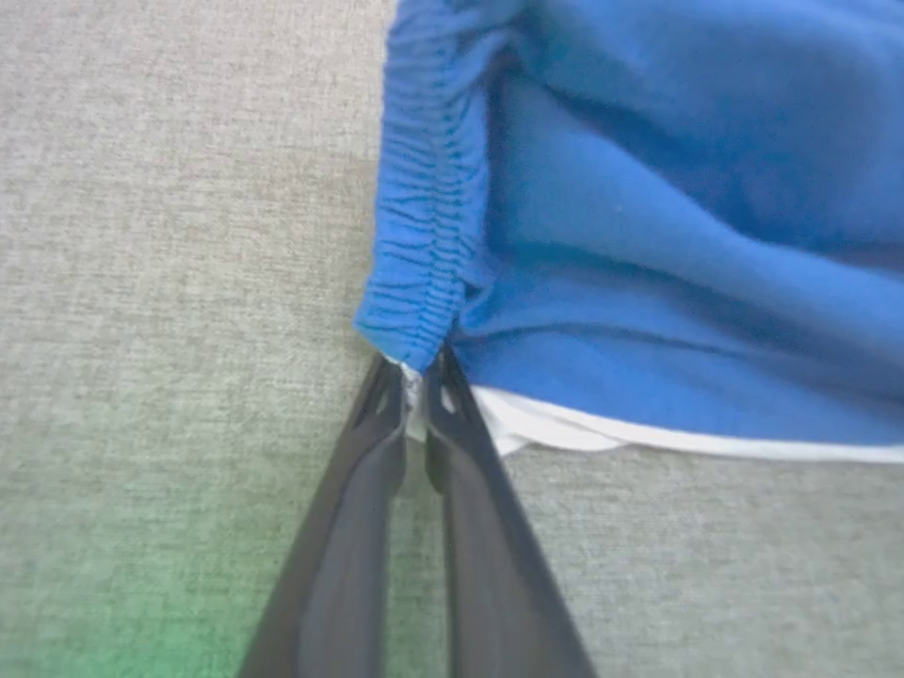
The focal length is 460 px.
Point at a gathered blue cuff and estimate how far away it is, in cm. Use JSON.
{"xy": [447, 39], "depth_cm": 7.6}
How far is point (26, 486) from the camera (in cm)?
8.1
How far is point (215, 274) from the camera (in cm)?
10.0
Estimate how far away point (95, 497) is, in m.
0.081
